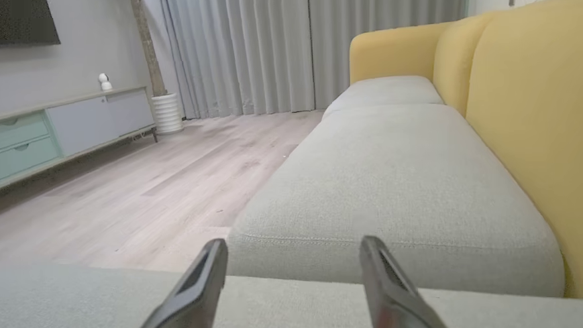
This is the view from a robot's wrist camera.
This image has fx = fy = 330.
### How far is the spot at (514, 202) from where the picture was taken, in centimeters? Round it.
about 56 cm

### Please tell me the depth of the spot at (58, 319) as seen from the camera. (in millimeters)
about 345 mm

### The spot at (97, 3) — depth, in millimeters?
about 3005 mm

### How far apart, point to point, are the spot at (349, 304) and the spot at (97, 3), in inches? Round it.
about 138 in

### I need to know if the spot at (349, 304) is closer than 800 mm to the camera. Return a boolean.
true

